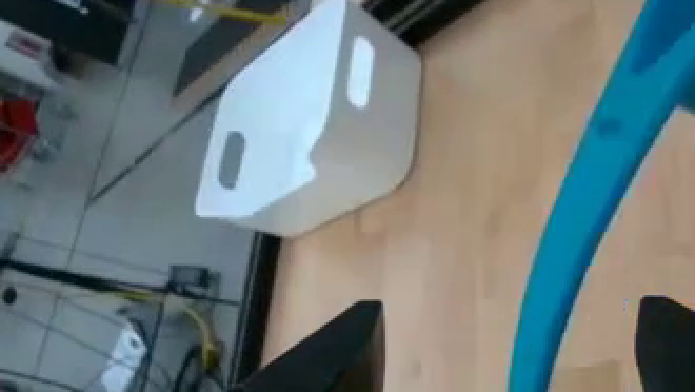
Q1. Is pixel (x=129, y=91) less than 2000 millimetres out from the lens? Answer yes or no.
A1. No

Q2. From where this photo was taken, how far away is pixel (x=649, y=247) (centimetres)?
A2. 30.3

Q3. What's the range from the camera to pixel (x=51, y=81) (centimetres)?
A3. 481.6

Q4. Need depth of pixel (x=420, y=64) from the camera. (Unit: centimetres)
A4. 52.9

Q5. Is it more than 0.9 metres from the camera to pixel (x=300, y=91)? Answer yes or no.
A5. No

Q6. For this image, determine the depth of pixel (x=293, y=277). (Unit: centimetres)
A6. 59.4

